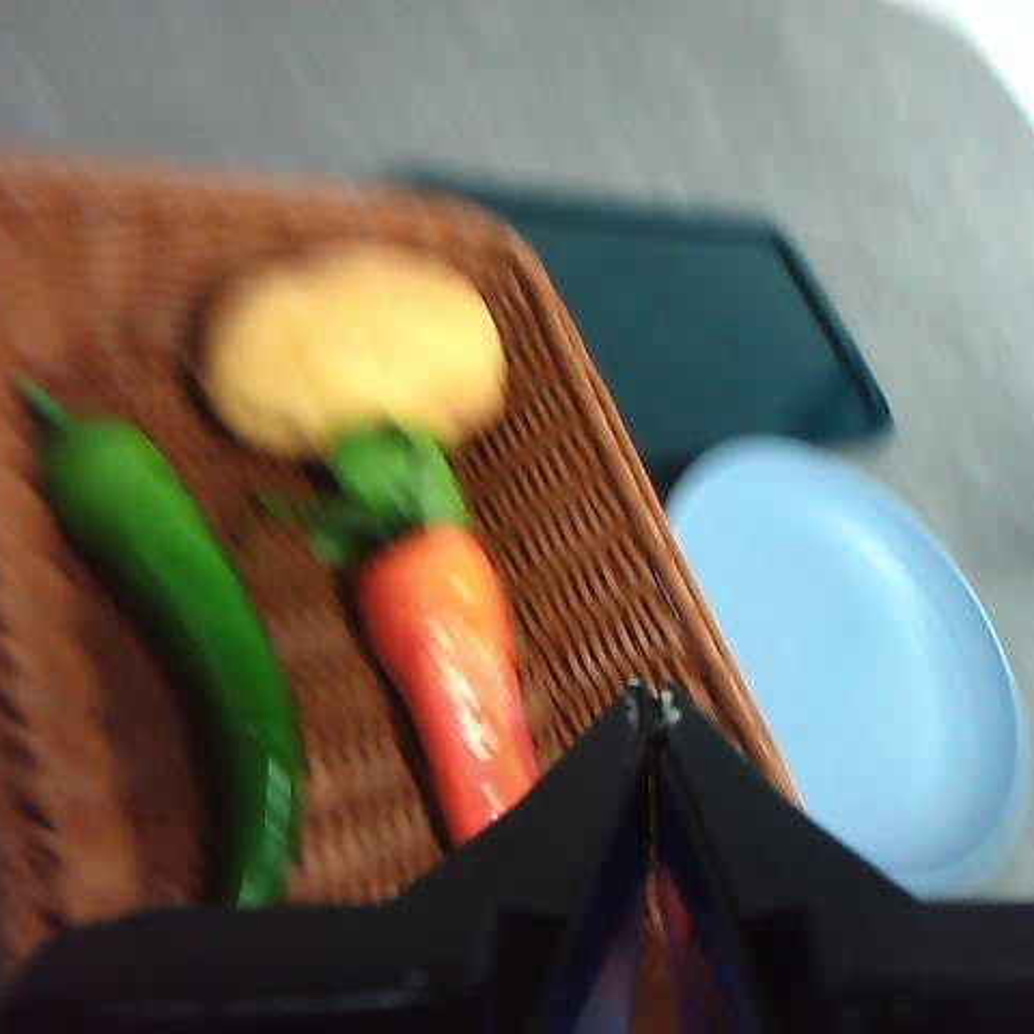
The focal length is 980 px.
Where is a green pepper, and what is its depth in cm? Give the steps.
Location: (164, 582)
Edges: (91, 417), (290, 868)
Apparent size = √((290 − 91)² + (868 − 417)²) = 493 px
Real size ≈ 13.2 cm
Distance = focal length × real size ÷ apparent size = 980 × 13.2 ÷ 493 = 26.2 cm
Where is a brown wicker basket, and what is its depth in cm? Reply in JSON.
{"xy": [595, 541], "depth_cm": 33.0}
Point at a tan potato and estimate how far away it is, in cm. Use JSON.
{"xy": [356, 343], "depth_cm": 28.9}
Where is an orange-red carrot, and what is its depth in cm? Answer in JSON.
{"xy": [451, 671], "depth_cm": 27.7}
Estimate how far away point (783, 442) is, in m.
0.499
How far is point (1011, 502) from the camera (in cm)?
60.3
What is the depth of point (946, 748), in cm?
44.3
